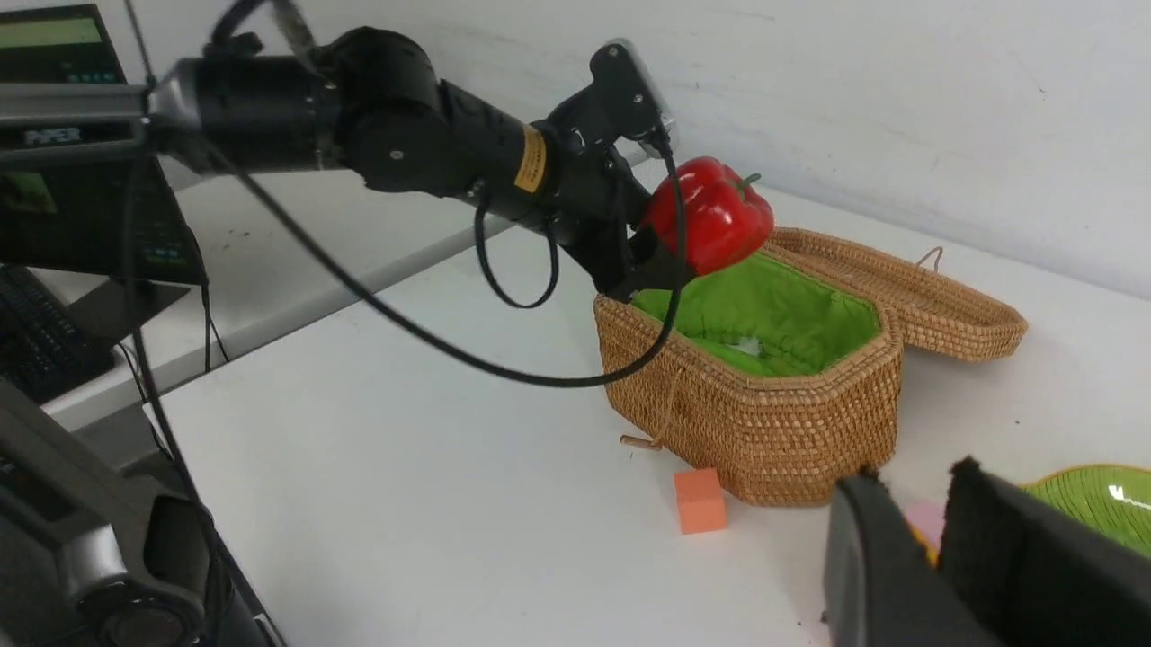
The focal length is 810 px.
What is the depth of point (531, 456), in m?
0.77
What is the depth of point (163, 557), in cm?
51.8
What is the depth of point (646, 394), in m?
0.73
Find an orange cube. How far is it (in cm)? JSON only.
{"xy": [697, 483], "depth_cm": 64.6}
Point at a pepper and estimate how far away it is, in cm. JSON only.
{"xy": [729, 217], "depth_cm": 55.2}
